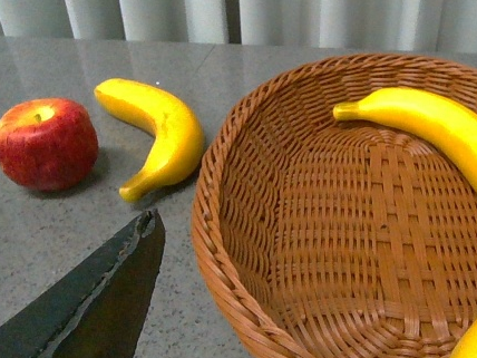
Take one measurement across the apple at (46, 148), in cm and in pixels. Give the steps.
Physical size ≈ 7.1 cm
Opposite edges: (43, 98), (49, 189)
Size in pixels = √((49 - 43)² + (189 - 98)²) = 91 px
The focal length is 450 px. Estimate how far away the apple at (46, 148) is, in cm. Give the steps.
Distance from the camera = focal length · physical size / size in pixels = 450 · 7.1 / 91 = 35.1 cm
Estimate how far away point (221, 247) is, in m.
0.213
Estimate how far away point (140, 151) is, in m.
0.398
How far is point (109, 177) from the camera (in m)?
0.365
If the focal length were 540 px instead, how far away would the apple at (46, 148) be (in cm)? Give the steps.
Distance from the camera = focal length · physical size / size in pixels = 540 · 7.1 / 91 = 42.1 cm
